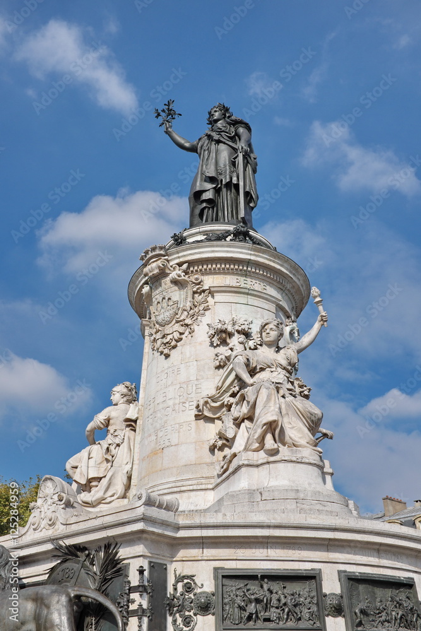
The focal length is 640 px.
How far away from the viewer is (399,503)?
126ft

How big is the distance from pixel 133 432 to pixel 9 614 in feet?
23.7

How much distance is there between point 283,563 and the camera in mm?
9719

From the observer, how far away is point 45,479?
42.6 feet

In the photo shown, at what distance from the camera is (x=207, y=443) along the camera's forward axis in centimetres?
1391

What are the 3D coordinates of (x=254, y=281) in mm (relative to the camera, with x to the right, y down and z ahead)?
(1120, -885, 16484)

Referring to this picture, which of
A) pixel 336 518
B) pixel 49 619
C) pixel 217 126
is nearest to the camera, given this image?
pixel 49 619

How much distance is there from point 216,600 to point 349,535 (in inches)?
90.0

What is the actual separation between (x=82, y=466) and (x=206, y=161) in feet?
33.8

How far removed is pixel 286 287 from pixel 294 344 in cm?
246

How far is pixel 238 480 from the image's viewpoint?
11742mm

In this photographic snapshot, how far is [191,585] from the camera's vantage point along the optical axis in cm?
952

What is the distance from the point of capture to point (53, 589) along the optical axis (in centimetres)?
878

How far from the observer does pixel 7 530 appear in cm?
2738

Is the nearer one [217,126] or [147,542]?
[147,542]

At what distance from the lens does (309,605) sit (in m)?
9.43

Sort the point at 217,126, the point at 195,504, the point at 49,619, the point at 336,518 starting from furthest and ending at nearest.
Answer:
the point at 217,126 → the point at 195,504 → the point at 336,518 → the point at 49,619

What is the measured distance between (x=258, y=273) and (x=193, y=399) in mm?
3922

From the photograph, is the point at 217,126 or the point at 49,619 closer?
the point at 49,619

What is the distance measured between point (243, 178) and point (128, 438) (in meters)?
8.94

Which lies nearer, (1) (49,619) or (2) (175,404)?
(1) (49,619)

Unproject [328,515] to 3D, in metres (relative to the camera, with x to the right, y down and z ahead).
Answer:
(1.93, 3.26, 10.47)

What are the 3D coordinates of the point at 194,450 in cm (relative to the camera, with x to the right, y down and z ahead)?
(-36, 294, 1392)
